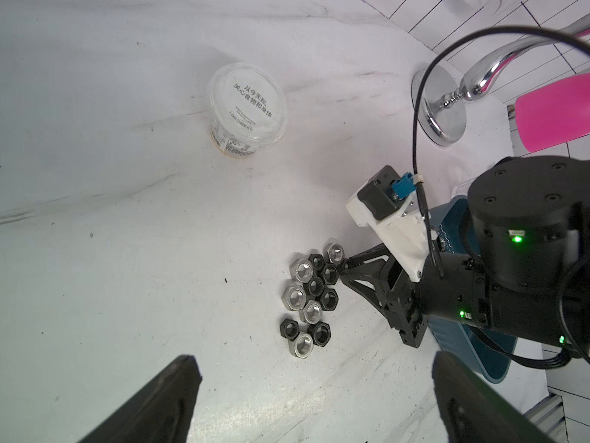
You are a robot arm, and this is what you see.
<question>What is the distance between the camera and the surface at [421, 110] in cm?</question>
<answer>The camera is separated from the surface at [421, 110] by 44.3 centimetres.</answer>
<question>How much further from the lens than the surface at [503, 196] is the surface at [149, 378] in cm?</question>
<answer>The front-to-back separation from the surface at [503, 196] back to the surface at [149, 378] is 6.0 centimetres.</answer>
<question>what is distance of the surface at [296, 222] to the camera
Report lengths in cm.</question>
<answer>The surface at [296, 222] has a depth from the camera of 29.4 centimetres.</answer>
